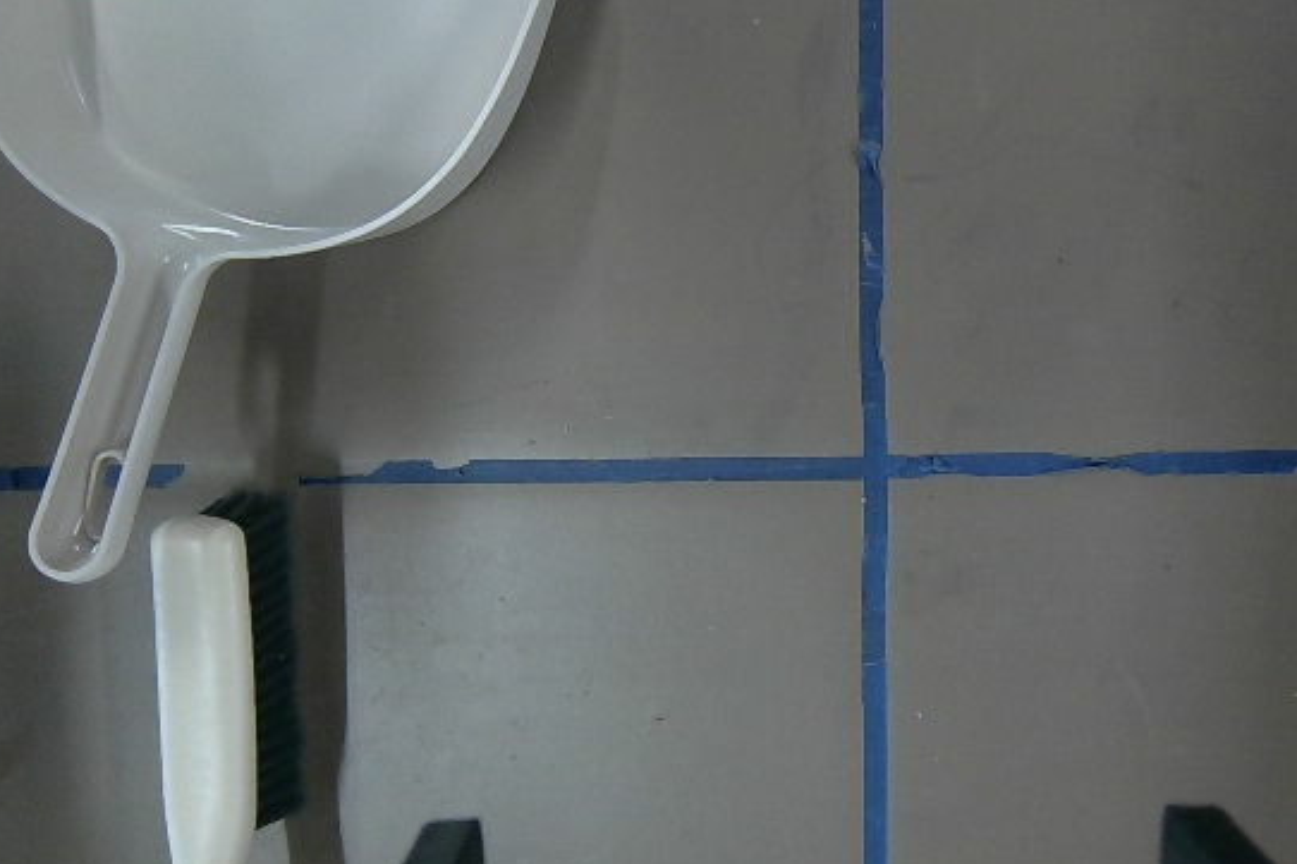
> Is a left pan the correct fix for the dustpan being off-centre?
yes
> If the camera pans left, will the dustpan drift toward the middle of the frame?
yes
